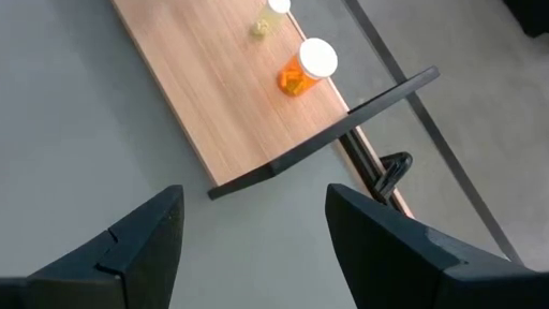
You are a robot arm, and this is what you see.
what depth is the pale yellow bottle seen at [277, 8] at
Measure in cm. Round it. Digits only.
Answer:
37
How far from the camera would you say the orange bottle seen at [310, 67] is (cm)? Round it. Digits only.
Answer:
36
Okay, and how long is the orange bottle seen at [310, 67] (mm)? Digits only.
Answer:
73
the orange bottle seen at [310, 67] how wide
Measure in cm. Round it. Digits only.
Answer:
4
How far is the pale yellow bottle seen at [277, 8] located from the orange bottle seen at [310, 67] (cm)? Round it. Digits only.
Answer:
7
